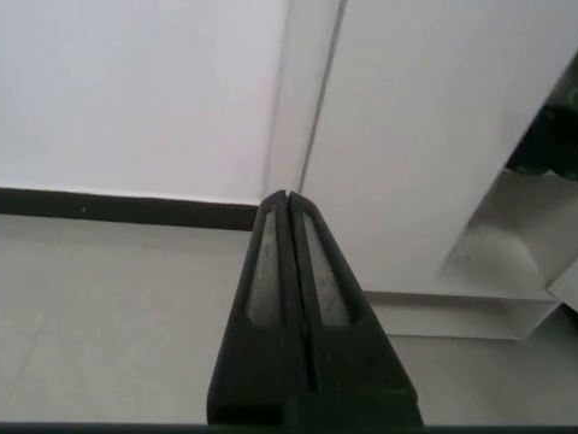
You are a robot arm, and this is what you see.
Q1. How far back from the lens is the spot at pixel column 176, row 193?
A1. Around 0.639 meters.

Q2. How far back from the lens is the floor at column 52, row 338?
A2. Around 0.504 meters.

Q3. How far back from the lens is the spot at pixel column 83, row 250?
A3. Around 0.608 meters.

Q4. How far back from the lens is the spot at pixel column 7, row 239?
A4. Around 0.592 meters.

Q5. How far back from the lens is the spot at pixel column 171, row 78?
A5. Around 0.525 meters.

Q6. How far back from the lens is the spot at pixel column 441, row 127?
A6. Around 0.372 meters.

